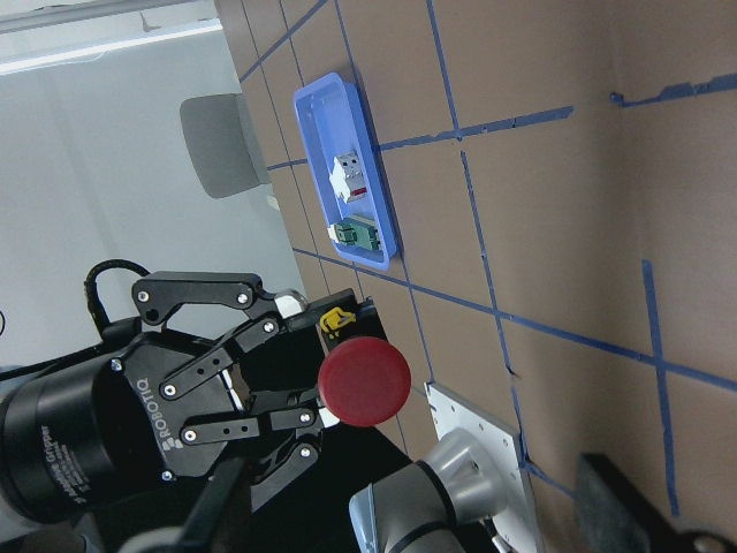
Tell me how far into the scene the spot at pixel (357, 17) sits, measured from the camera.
768 millimeters.

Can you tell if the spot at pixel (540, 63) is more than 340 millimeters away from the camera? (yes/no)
Yes.

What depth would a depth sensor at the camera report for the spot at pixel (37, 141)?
1979 millimeters.

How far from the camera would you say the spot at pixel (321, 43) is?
900 millimeters.

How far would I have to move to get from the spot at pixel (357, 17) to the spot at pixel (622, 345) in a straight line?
567 millimeters.

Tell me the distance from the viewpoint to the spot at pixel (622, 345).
529 millimeters.

